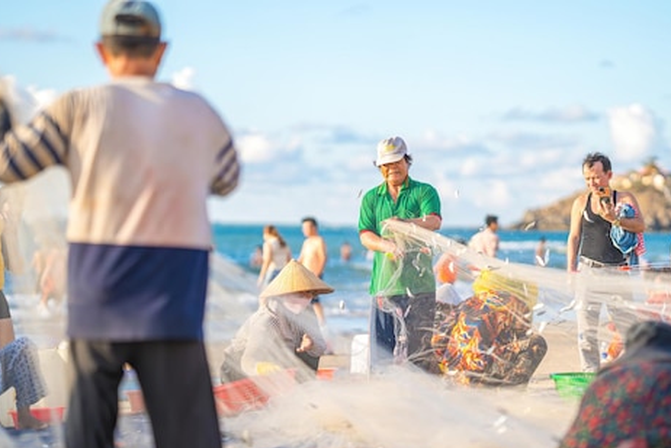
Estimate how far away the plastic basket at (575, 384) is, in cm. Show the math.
Edge pixels: (550, 377), (595, 375)
Actual span ≈ 29.5 cm
Apparent span = √((595 - 550)² + (377 - 375)²) = 45 px
Focal length ≈ 1220 px
Distance from the camera = focal length · actual span / apparent span = 1220 · 29.5 / 45 = 799.8 cm
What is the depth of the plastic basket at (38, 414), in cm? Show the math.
Edge pixels: (10, 418), (64, 415)
Actual span ≈ 34.4 cm
Apparent span = √((64 - 10)² + (418 - 415)²) = 54 px
Distance from the camera = focal length · actual span / apparent span = 1220 · 34.4 / 54 = 777.2 cm
